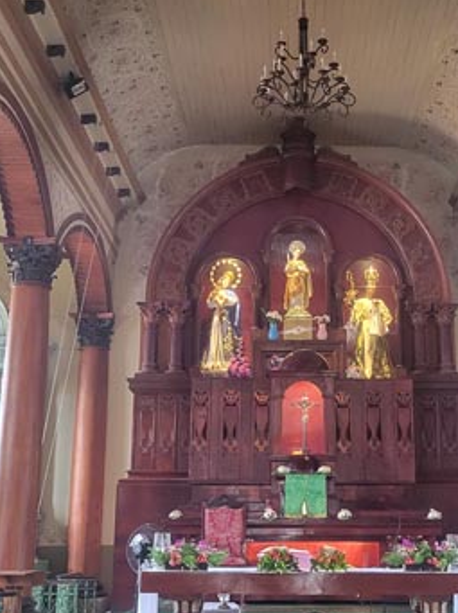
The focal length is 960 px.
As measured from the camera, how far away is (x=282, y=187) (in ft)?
49.9

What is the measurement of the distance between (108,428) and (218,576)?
24.8 feet

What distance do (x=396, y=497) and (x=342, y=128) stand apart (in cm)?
570

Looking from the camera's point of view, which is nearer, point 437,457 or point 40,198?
point 40,198

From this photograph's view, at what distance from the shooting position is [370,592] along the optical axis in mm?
7836

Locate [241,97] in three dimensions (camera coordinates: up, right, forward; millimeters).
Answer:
(3001, 187, 13821)

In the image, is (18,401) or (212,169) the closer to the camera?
(18,401)

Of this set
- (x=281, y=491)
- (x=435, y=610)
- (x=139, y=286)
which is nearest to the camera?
(x=435, y=610)

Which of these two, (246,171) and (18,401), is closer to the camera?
(18,401)

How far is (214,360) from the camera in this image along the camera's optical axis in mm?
14635

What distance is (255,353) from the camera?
14.2 m

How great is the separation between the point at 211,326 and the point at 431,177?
4387mm

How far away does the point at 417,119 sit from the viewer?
46.5 ft

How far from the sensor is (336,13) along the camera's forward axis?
36.7ft

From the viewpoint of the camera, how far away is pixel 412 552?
8.31 meters

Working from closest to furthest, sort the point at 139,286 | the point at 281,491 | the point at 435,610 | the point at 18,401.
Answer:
the point at 435,610
the point at 18,401
the point at 281,491
the point at 139,286

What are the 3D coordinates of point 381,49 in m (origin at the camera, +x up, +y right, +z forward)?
(3.27, 1.94, 12.08)

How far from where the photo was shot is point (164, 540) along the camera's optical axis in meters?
9.17

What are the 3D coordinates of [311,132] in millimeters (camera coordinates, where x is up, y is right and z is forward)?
(2637, 1253, 14444)

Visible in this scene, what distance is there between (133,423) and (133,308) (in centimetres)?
194

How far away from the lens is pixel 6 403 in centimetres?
1101

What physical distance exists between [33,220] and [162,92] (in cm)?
316

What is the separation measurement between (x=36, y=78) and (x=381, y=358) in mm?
6756
